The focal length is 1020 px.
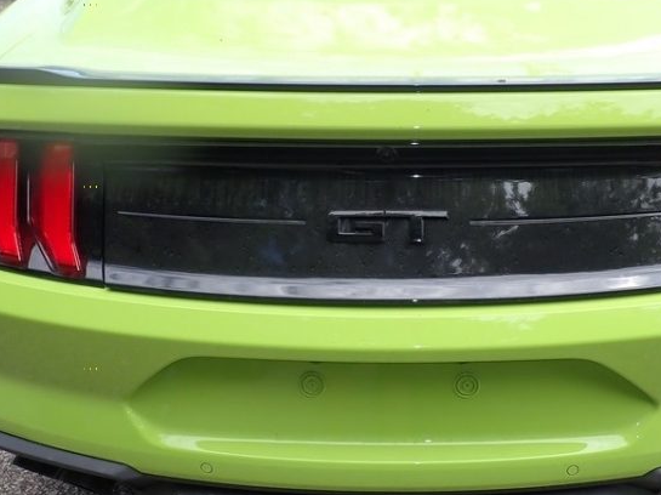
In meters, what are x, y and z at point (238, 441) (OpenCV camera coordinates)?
(-0.17, 0.35, 1.90)

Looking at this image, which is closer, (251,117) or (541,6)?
(251,117)

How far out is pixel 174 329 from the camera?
1.84 m

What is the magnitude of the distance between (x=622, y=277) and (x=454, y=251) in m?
0.31

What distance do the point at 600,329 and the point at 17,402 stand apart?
112 cm

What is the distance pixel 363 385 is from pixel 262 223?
342 millimetres

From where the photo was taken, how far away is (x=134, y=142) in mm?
1823

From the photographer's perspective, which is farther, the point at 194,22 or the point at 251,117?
the point at 194,22

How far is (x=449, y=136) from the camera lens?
5.58ft

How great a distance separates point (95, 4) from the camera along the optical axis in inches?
92.2

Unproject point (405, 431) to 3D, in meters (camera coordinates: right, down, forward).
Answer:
(0.14, 0.33, 1.85)

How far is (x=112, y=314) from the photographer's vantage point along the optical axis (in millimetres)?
1872

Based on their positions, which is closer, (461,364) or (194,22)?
(461,364)

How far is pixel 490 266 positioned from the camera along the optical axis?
182 cm

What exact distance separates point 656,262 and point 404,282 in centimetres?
47

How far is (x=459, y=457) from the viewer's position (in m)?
1.84

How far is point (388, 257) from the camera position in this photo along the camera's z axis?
1.83 meters

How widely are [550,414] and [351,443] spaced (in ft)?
1.20

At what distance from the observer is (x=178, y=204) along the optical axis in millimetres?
1882

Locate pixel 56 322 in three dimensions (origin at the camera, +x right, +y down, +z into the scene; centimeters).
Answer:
(-49, 13, 190)

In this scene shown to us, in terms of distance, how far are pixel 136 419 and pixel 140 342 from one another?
172 millimetres
